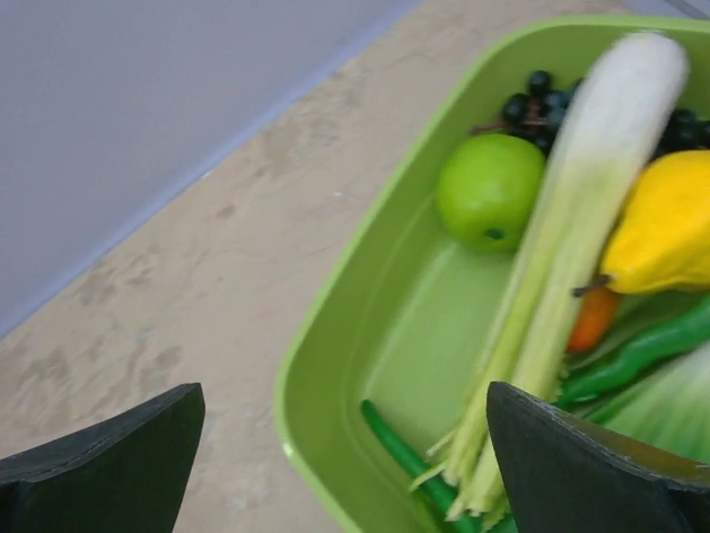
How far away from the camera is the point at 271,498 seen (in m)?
0.385

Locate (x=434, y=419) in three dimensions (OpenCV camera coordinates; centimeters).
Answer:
(5.6, 10.9, 34.6)

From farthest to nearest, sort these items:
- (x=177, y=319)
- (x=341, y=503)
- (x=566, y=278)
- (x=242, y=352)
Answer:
1. (x=177, y=319)
2. (x=242, y=352)
3. (x=341, y=503)
4. (x=566, y=278)

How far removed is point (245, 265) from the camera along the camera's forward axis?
48.5cm

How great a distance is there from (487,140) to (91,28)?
0.354m

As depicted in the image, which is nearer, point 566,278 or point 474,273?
point 566,278

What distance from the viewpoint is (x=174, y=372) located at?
18.78 inches

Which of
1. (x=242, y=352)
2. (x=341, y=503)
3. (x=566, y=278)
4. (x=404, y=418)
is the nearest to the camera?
(x=566, y=278)

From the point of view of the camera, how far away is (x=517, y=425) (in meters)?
0.119

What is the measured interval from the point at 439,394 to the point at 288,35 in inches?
14.95

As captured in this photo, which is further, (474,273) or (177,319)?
(177,319)

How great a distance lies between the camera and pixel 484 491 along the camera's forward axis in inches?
9.82

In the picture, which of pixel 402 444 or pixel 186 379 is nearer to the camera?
pixel 402 444

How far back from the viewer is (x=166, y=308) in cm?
51.3

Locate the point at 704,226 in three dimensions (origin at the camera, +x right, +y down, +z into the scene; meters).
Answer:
(0.168, -0.019, 0.236)

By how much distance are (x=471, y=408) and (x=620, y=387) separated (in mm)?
84

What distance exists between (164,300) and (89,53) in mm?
245

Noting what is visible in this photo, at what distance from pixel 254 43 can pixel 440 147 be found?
25.3cm

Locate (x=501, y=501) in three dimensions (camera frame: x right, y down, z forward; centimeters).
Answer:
(7.7, 12.4, 25.5)

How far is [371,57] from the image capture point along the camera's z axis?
513 millimetres

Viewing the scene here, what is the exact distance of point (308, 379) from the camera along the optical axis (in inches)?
13.23

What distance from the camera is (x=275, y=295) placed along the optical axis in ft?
1.496

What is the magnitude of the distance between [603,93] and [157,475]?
0.987 ft
